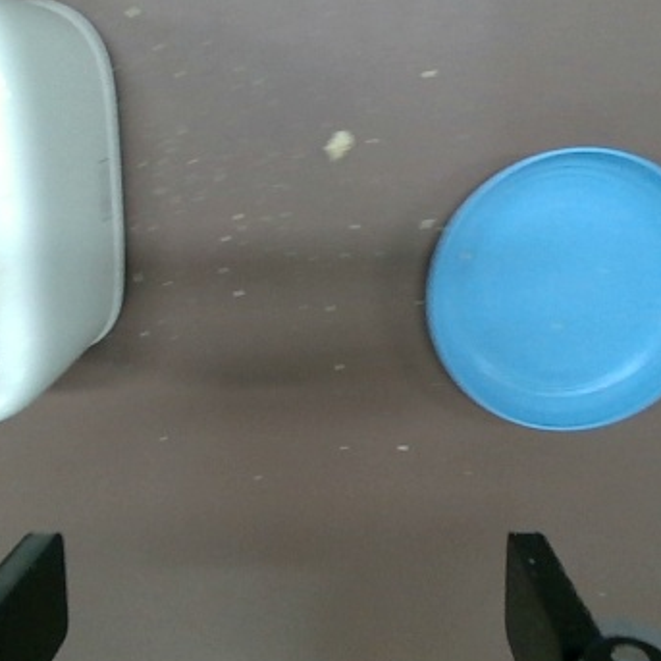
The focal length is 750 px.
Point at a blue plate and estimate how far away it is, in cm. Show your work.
Location: (575, 278)
Edge pixels: (574, 149), (574, 428)
Span in pixels = 428 - 149 = 279 px
True span ≈ 19.9 cm
Depth = focal length × true span / span in pixels = 750 × 19.9 / 279 = 53.5 cm
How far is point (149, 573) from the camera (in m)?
0.573
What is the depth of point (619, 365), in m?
0.537
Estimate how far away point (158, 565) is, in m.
0.571
